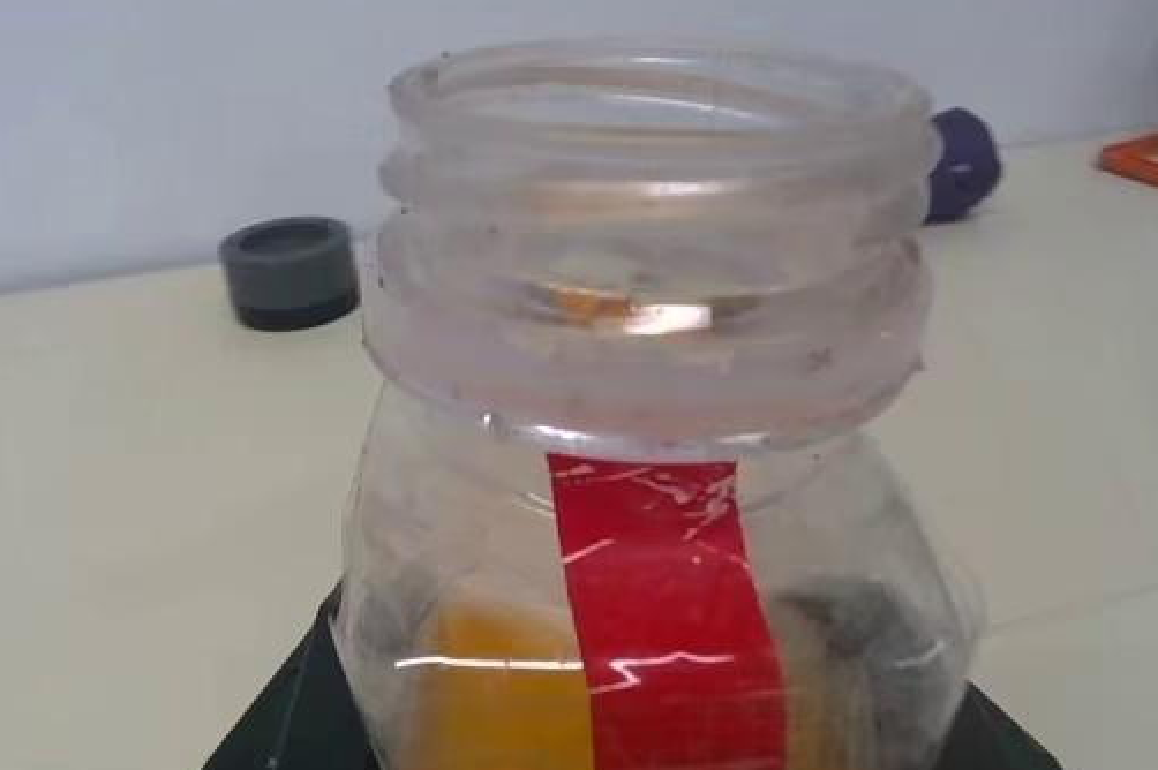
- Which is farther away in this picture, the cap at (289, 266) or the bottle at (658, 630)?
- The cap.
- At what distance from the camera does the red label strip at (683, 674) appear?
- About 59 millimetres.
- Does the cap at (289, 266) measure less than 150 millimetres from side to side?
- Yes.
